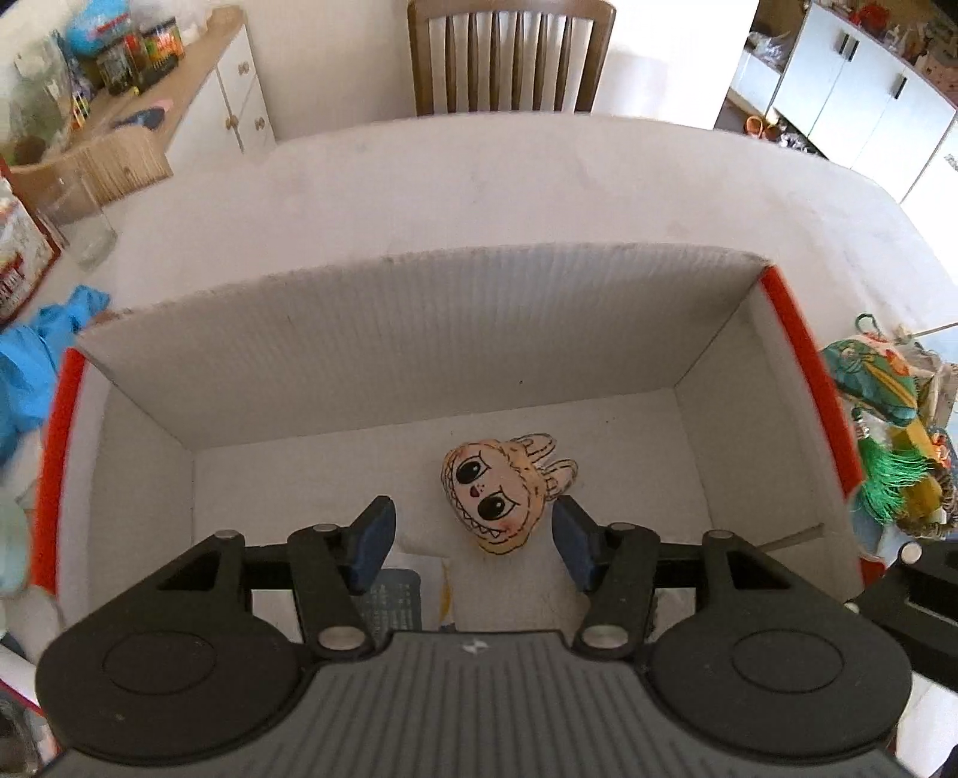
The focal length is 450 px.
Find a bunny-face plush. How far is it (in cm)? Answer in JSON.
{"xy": [497, 485], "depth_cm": 18.1}
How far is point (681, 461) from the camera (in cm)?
21.8
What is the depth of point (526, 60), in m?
0.799
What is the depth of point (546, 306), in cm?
15.9
